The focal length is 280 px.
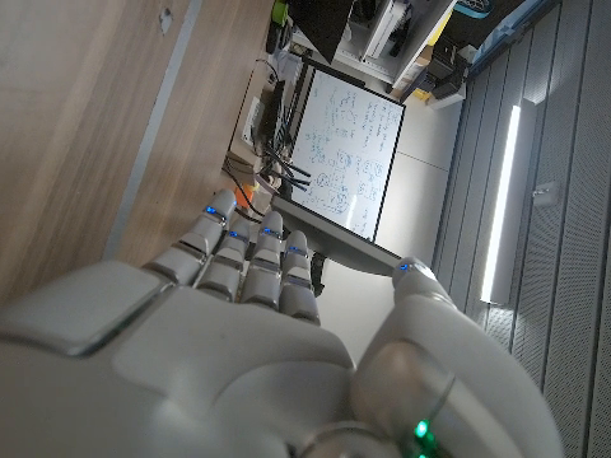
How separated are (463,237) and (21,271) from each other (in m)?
2.380

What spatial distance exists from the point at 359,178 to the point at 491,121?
1134mm

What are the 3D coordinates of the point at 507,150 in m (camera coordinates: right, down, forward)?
(1.273, -0.454, 1.743)

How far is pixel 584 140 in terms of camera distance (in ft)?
4.726

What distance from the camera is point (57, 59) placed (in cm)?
13.3

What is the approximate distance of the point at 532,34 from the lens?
79.27 inches

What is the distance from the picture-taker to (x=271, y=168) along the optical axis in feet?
2.670

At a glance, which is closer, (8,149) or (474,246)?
(8,149)

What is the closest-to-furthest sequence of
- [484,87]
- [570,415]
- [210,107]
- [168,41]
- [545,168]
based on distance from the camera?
[168,41]
[210,107]
[570,415]
[545,168]
[484,87]

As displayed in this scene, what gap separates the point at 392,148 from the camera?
2.193 m

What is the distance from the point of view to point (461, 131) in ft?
8.243

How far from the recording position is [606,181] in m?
1.289

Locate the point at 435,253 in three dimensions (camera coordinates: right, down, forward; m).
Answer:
(1.123, 0.199, 2.376)

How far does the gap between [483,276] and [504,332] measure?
1.193 ft

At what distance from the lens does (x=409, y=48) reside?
207.0 centimetres

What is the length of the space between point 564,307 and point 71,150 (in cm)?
183.9

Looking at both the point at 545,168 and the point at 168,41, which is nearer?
the point at 168,41

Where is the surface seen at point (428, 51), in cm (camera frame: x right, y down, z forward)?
(89.2, -118.5, 203.9)

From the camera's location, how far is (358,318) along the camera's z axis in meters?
2.320

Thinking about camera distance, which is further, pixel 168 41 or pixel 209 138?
pixel 209 138

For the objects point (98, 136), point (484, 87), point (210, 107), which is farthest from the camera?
point (484, 87)

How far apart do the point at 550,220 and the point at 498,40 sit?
5.061 feet

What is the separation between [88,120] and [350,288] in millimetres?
2301
